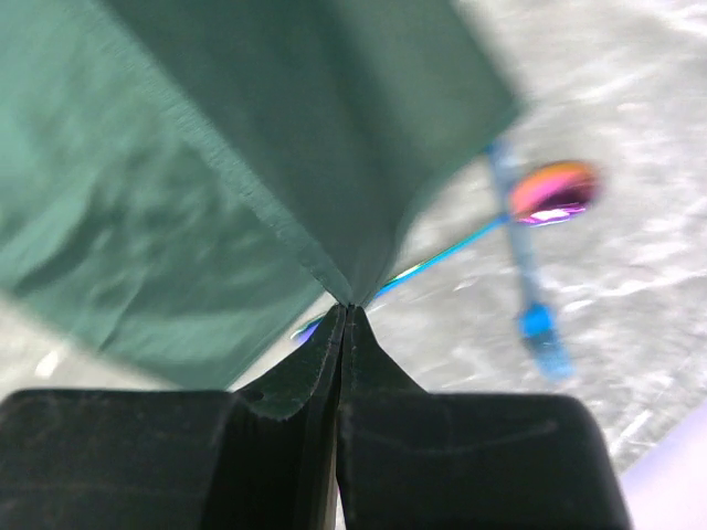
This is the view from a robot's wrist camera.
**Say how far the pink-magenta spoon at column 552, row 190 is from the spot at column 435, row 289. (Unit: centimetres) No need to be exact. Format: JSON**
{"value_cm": 9}

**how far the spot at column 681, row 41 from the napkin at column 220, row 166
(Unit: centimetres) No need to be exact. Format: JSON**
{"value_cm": 29}

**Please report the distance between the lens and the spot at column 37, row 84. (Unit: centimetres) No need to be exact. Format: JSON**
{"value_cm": 21}

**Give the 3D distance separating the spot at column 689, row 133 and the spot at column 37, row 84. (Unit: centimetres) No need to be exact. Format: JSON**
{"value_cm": 38}

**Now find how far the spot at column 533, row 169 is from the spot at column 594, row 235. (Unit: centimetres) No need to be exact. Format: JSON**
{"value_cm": 7}

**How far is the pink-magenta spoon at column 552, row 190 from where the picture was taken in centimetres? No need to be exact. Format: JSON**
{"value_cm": 26}

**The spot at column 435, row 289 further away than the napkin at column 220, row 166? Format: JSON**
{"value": true}

